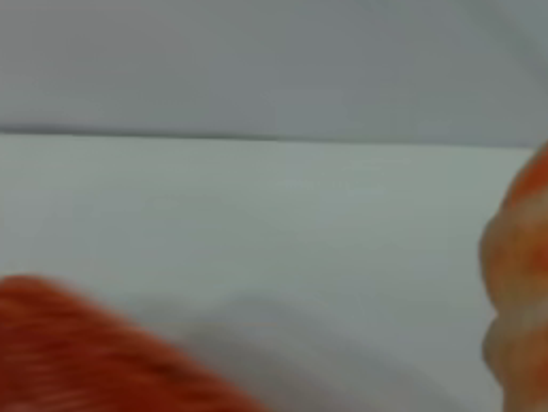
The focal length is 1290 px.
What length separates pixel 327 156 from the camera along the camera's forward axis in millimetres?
531

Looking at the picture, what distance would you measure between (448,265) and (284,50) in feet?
0.323

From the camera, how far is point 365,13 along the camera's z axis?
409mm

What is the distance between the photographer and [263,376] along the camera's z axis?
1.634ft

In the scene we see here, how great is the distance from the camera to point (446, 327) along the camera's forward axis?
0.456 metres

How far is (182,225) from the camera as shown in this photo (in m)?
0.570

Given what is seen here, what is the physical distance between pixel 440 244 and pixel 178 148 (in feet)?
0.531

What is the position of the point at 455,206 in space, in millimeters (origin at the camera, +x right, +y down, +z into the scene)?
(67, 0, 479)

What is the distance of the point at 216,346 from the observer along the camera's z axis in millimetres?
521

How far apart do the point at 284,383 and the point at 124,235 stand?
13.4 cm

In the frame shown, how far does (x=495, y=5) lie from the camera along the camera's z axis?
0.373m

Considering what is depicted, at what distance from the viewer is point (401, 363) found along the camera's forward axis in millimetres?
461

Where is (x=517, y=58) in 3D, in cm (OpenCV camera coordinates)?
(7.6, -4.6, 40.0)

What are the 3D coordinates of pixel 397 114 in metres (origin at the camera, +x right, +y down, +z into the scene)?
(0.045, -0.034, 0.476)

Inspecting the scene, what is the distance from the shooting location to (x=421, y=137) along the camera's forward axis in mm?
490

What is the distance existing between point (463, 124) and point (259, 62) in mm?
79

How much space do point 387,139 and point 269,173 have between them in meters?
0.066
